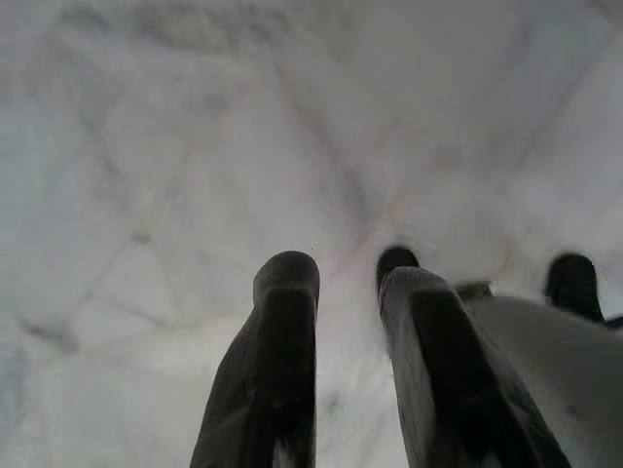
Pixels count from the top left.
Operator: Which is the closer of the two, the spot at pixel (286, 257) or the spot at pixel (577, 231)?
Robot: The spot at pixel (286, 257)
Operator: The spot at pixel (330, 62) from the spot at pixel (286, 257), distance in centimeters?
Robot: 61.0 cm
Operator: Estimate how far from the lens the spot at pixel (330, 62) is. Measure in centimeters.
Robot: 64.7 cm
